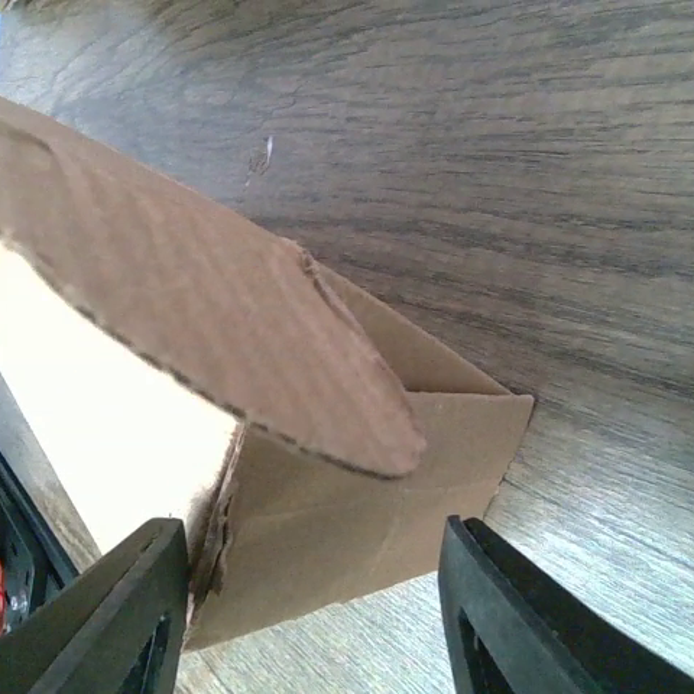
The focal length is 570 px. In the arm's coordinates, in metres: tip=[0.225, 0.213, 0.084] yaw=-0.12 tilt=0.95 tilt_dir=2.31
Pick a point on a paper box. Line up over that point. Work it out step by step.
Paper box: at (334, 499)
Going straight down, the gripper lands at: (524, 505)
Error right in the image ≈ -0.004 m
Error up in the image ≈ 0.008 m
Image right, in the arm's axes = (cos(yaw), sin(yaw)) = (cos(-0.12), sin(-0.12)) = (0.993, -0.120)
Image up, in the arm's axes = (-sin(yaw), cos(yaw)) = (0.120, 0.993)
Move = error right × image right + error up × image up = -0.004 × (0.993, -0.120) + 0.008 × (0.120, 0.993) = (-0.003, 0.008) m
Target = tip + move = (0.225, 0.213) + (-0.003, 0.008) = (0.222, 0.221) m
Length of the move = √((-0.003)² + 0.008²) = 0.009 m
Lined up before the move (within 0.02 m)? 0.009 < 0.02, so yes
